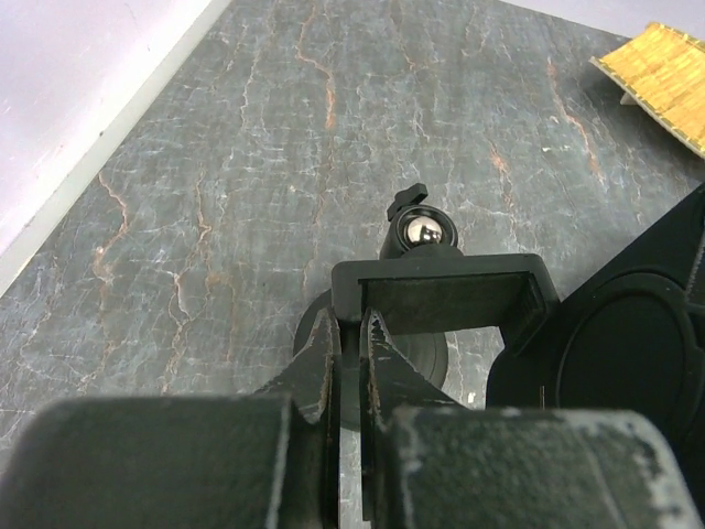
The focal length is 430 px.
3D dist the yellow woven mat at (661,72) to the phone at (633,364) ... 51.9 cm.
the yellow woven mat at (661,72) depth from viewpoint ... 47.8 cm.
deeper object, the spot at (457,277) vs the phone at (633,364) ... The spot at (457,277).
line length the spot at (134,190) to the spot at (195,185) ... 5.0 cm.
which nearer the spot at (125,57) vs the spot at (199,320) ... The spot at (199,320).
